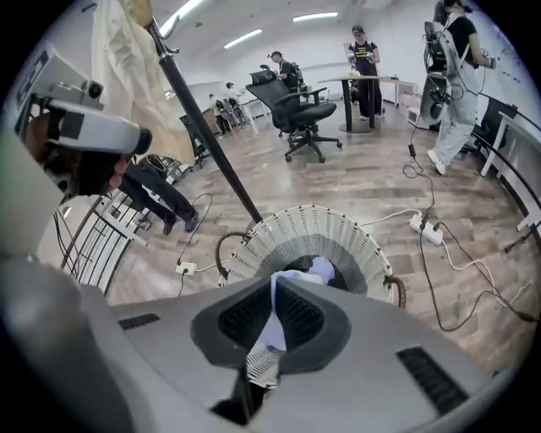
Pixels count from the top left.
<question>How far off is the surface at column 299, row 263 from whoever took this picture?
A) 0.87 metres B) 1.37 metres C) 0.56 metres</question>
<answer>C)</answer>
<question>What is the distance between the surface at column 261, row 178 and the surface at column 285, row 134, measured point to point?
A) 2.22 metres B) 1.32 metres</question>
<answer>B)</answer>
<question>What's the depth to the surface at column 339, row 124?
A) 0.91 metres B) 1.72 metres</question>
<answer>B)</answer>
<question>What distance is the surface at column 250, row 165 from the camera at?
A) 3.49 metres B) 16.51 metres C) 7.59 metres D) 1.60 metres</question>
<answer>D)</answer>
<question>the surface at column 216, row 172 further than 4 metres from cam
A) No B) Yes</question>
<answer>A)</answer>
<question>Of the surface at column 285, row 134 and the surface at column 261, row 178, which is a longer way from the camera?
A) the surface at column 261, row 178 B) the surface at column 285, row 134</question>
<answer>B)</answer>
